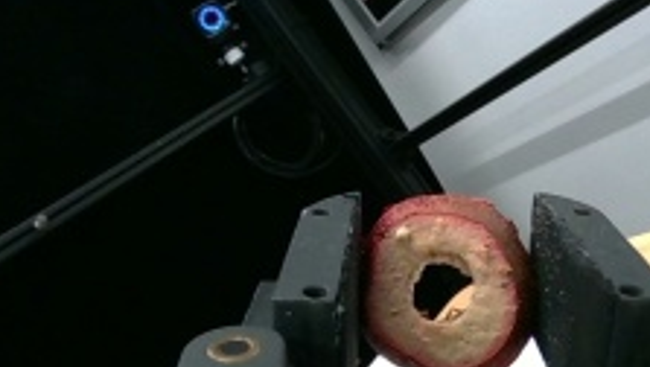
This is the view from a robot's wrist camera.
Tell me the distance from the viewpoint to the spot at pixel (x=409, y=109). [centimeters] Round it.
~203 centimeters

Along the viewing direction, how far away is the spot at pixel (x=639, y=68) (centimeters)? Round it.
~156 centimeters

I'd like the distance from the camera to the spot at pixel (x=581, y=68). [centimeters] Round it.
~167 centimeters

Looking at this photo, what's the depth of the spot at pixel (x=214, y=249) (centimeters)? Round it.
~160 centimeters

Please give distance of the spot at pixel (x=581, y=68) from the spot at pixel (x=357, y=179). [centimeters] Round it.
~70 centimeters

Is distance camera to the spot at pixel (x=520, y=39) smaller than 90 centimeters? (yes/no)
no

